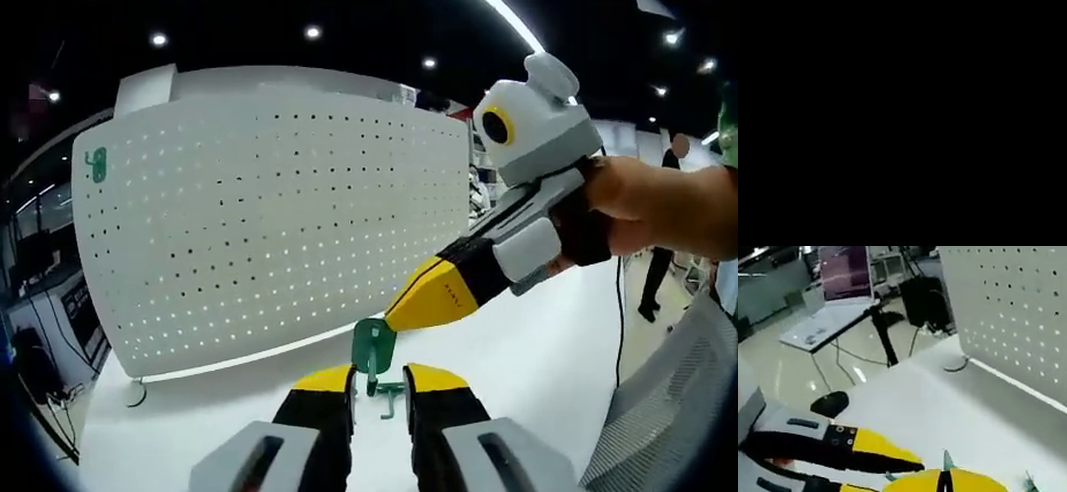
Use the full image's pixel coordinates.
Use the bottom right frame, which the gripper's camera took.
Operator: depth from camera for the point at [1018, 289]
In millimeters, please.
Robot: 281 millimeters.
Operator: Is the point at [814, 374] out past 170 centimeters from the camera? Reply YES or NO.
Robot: YES.
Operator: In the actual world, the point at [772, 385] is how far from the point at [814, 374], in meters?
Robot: 0.74 meters.
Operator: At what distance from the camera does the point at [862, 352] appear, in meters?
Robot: 2.78 meters.
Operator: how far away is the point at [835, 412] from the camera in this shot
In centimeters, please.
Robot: 48 centimeters.
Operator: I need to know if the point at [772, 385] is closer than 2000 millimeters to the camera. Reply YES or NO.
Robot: NO.
